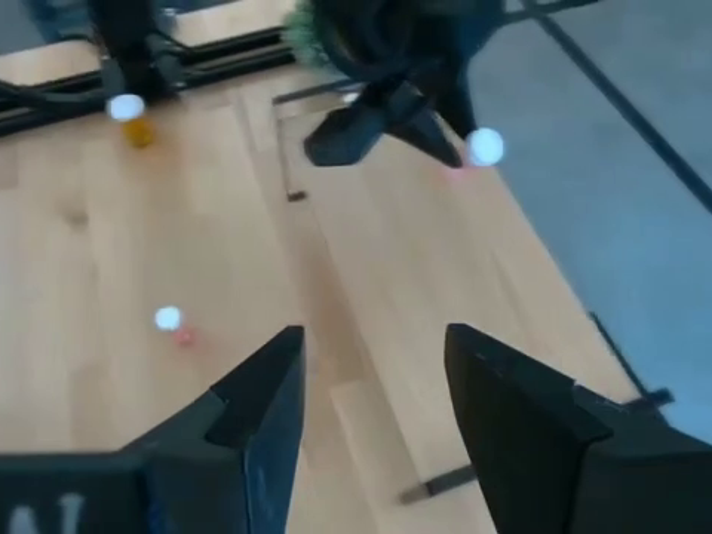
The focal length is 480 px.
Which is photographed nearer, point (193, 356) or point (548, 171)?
point (193, 356)

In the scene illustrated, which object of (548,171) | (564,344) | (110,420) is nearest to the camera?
(564,344)

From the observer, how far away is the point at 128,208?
2.159 feet

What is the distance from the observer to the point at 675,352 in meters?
1.413

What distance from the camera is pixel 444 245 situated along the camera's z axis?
1.526 feet

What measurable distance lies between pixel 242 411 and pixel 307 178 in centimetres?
45.3

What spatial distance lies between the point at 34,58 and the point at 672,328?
172.5 cm

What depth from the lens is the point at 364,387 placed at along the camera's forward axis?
55.2cm

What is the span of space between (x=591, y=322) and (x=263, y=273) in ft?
1.253

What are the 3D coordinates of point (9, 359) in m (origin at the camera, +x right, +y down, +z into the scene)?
(-0.421, 0.112, 0.551)

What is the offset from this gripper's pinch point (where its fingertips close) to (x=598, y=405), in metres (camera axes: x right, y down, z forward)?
(0.028, 0.001, -0.043)

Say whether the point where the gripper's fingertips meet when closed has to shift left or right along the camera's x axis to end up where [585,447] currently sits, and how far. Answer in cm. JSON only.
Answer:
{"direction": "right", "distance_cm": 2.2}

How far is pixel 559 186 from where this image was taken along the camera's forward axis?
1.667 m

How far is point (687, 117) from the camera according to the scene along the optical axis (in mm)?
1829

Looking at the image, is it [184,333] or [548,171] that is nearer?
[184,333]

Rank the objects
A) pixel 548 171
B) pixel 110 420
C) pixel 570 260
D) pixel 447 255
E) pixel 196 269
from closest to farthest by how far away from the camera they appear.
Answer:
pixel 447 255, pixel 110 420, pixel 196 269, pixel 570 260, pixel 548 171

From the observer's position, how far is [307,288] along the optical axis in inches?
23.97

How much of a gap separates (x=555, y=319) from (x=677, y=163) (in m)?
1.666

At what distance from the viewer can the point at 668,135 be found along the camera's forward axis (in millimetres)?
1788

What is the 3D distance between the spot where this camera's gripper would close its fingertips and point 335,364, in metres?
0.466

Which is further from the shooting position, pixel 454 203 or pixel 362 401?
pixel 362 401

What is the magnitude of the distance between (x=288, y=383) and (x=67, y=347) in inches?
23.60

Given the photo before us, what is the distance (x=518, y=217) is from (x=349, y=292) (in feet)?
0.619

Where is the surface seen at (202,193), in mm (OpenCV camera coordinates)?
(-222, -106, 672)

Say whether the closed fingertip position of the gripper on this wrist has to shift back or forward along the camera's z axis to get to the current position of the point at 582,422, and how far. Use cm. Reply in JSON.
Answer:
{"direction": "back", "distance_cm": 4.7}

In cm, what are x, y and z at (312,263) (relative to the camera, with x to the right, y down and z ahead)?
(-5.9, -0.5, 62.6)

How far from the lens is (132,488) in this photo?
33 millimetres
